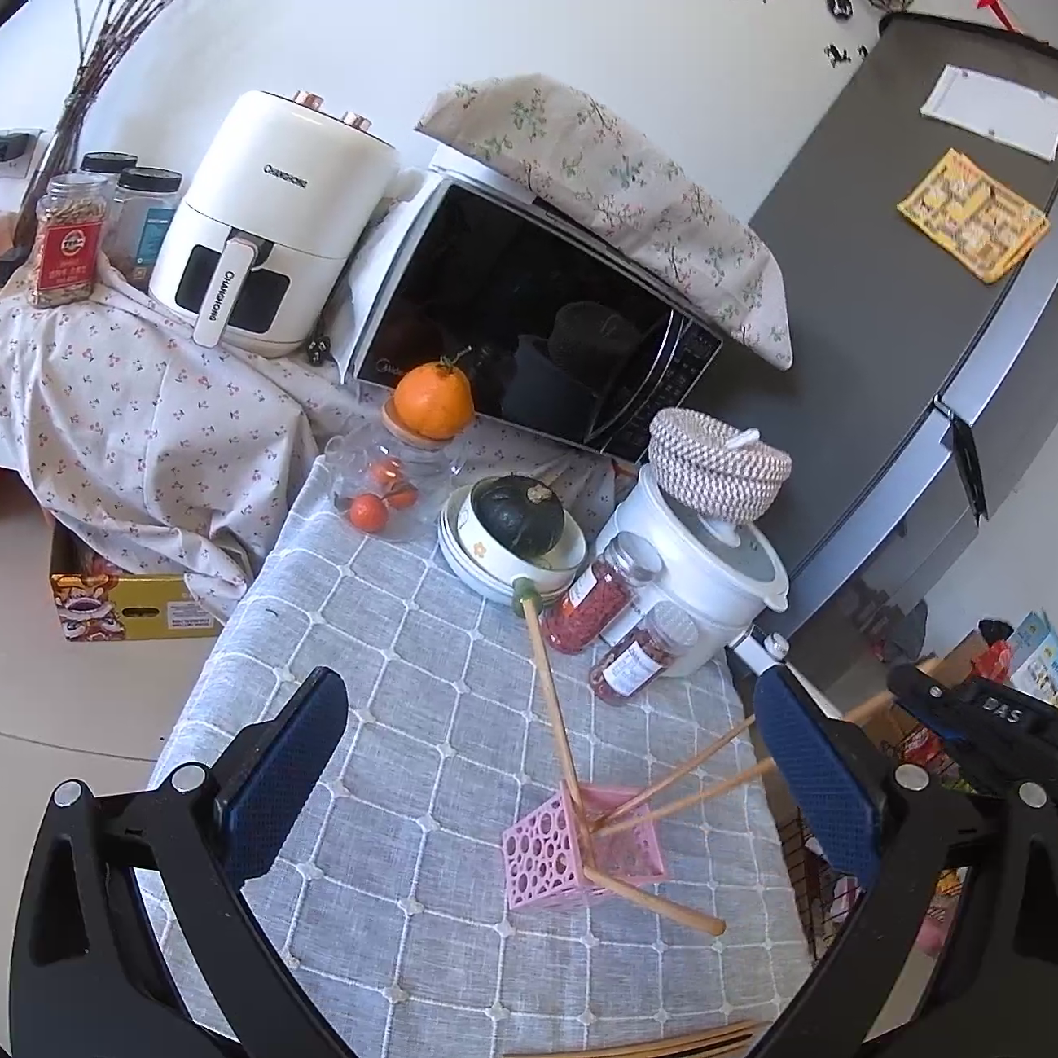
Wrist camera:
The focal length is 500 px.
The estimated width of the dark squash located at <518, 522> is 11 cm.
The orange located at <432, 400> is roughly 8 cm across.
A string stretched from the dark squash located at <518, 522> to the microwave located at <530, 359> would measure 21 cm.
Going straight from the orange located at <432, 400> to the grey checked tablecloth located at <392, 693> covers 27 cm.
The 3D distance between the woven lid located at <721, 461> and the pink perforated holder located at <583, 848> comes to 39 cm.
